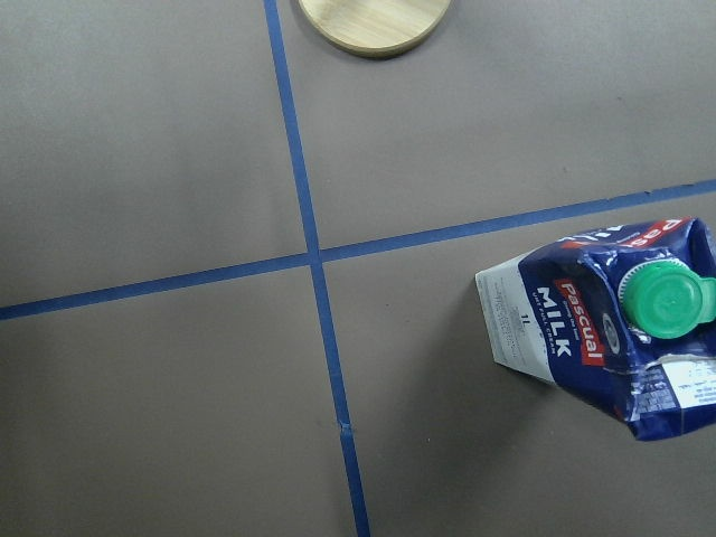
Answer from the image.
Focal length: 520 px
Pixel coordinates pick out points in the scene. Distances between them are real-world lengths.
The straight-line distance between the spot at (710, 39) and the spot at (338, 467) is 17.5 inches.
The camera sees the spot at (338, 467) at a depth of 15.6 inches.
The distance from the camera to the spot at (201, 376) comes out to 15.7 inches.
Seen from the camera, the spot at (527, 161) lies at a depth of 16.0 inches.
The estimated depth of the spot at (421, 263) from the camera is 15.9 inches.
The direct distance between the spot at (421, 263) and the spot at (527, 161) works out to 4.5 inches.
